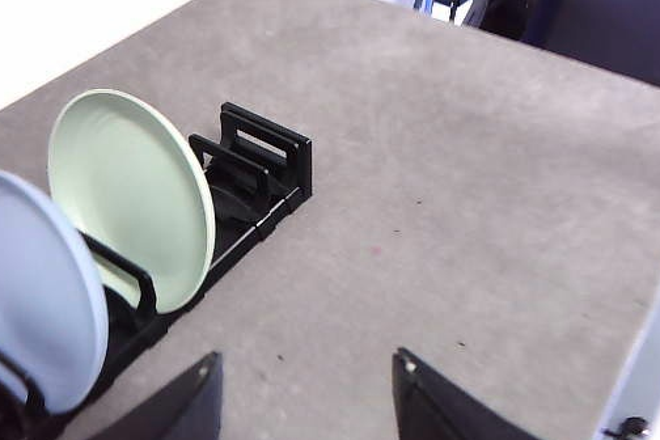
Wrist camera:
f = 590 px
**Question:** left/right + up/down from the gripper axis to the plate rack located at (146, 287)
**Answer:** 14.3cm left, 14.3cm down

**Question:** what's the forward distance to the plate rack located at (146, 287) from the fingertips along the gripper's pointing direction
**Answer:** 37.3cm

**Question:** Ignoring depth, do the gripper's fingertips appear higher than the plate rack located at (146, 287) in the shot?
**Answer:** no

